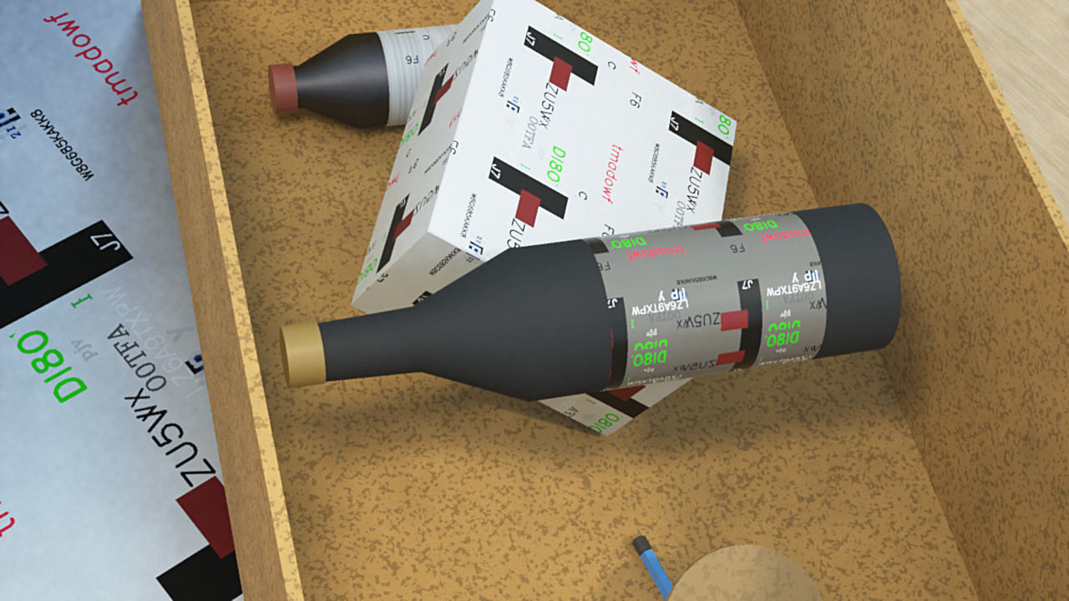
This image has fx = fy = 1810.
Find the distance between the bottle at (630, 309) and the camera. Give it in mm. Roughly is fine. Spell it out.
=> eight hundred sixty millimetres
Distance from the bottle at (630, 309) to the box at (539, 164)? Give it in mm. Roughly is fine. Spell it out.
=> one hundred thirty-six millimetres
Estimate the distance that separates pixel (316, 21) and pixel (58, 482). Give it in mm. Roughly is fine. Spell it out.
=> three hundred sixty-four millimetres
